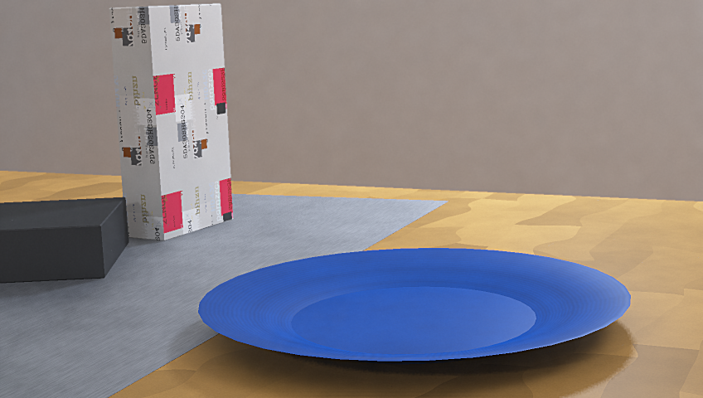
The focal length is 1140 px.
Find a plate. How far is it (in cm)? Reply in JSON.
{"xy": [414, 304], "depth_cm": 66.5}
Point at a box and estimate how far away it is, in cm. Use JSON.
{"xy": [172, 118], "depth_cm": 89.3}
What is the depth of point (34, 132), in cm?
482.9
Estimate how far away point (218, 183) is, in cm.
94.9
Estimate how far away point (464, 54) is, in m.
4.042
